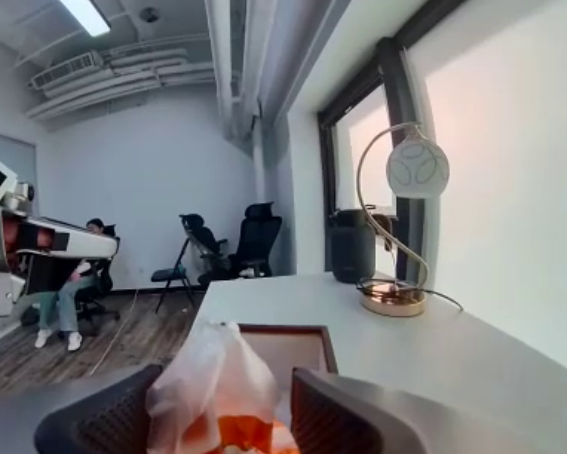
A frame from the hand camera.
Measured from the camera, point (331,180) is 1.861 m away.
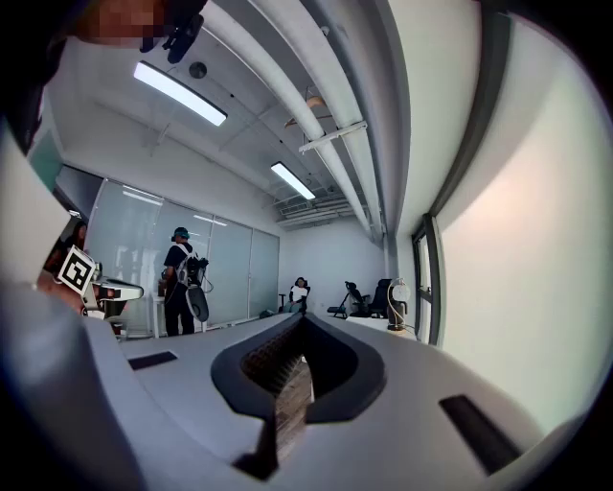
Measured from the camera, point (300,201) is 4.194 m away.
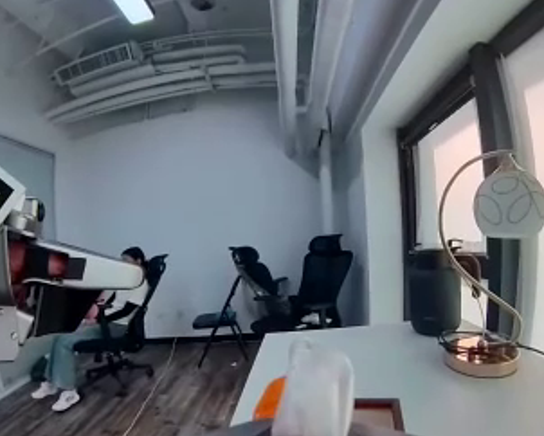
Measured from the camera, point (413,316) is 0.616 m away.
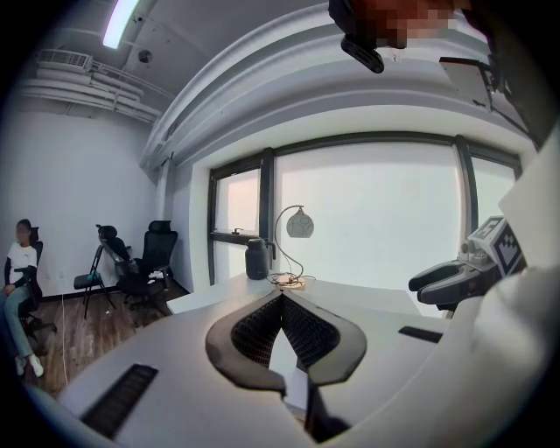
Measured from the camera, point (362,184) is 0.895 m away.
